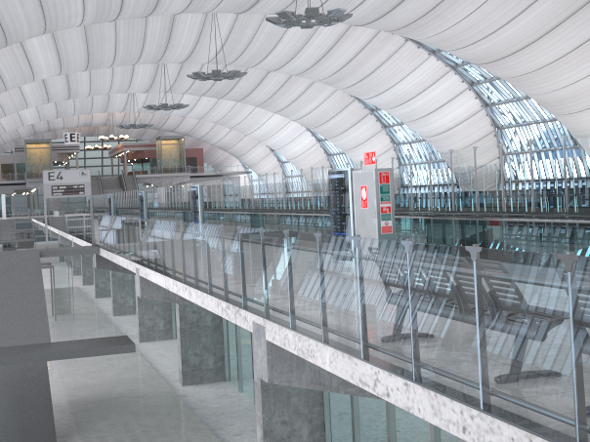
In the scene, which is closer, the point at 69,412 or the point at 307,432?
the point at 307,432

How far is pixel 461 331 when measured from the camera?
5800 mm

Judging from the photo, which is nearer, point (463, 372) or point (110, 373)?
point (463, 372)

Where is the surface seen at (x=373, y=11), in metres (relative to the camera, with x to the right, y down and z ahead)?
(4.44, -11.87, 48.63)

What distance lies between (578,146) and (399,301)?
8802 millimetres

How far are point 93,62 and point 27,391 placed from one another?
133 feet

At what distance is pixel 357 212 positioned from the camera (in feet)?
53.3

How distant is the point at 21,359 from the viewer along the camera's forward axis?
2051 cm

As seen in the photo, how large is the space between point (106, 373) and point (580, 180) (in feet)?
74.2

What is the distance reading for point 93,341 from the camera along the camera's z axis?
2197cm

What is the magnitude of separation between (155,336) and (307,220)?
1920 centimetres

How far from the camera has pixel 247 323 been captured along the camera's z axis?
1100cm

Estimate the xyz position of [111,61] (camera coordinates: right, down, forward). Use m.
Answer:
(-13.39, -11.64, 62.66)

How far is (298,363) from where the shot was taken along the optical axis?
34.1 ft

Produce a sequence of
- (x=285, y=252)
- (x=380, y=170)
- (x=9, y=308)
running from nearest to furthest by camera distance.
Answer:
(x=285, y=252) → (x=380, y=170) → (x=9, y=308)

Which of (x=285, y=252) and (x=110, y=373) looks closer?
(x=285, y=252)

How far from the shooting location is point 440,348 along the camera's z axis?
240 inches

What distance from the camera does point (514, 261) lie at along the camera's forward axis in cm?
515

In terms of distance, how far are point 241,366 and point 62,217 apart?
65.9 feet

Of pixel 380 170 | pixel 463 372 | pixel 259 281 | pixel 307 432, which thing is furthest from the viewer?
pixel 307 432

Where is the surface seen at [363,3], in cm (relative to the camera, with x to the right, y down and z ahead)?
(381, -1205, 4757)

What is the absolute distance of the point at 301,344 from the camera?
9.03 metres

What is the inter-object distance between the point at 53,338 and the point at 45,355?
21.9 metres
